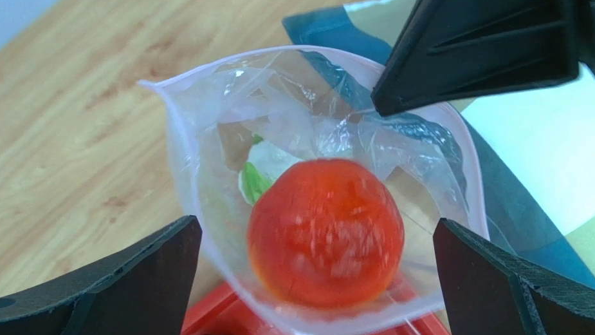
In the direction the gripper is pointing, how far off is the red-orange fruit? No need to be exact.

1 cm

